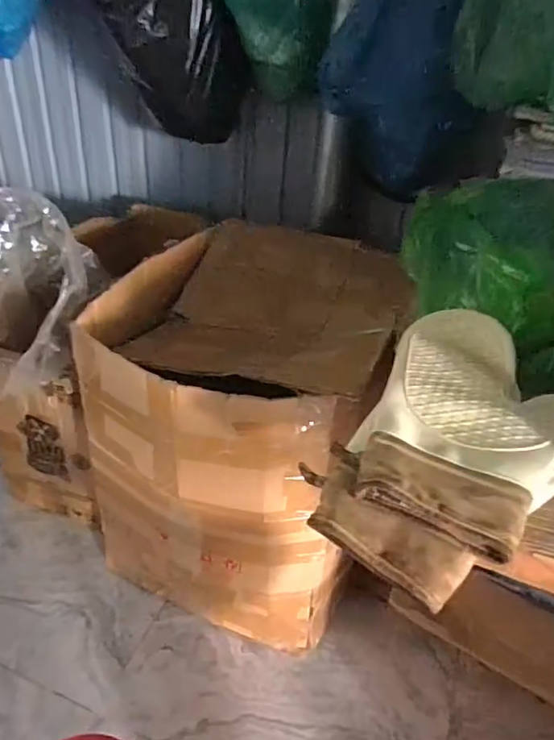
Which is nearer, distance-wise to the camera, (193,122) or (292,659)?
(292,659)

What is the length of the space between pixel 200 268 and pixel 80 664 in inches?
28.33

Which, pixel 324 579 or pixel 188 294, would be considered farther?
pixel 188 294

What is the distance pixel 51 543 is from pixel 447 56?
44.34 inches

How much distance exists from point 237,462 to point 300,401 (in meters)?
0.120

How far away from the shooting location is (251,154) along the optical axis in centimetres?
122.6

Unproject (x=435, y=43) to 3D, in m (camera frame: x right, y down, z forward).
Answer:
(0.251, -0.517, 0.866)

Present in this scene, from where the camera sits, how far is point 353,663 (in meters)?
0.930

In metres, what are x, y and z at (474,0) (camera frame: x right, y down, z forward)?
(0.287, -0.536, 0.794)

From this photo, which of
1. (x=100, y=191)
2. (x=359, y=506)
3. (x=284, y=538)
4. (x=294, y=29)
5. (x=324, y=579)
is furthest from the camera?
(x=100, y=191)

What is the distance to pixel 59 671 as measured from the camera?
0.880 meters

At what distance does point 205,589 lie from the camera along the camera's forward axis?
35.60 inches

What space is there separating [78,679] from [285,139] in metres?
1.096

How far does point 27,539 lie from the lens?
1101mm

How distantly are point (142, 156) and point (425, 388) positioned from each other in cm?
110.1

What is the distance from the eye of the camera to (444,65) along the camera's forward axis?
0.877 metres

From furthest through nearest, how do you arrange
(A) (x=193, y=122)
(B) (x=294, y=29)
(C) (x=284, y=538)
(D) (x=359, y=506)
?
(A) (x=193, y=122), (B) (x=294, y=29), (C) (x=284, y=538), (D) (x=359, y=506)

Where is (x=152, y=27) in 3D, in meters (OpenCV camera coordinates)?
(-0.207, -0.570, 0.911)

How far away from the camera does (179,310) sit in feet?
3.284

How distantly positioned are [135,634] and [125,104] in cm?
113.6

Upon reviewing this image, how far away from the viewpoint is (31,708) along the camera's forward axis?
83.2cm

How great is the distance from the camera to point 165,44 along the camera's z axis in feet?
3.090

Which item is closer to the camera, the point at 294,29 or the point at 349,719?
the point at 349,719
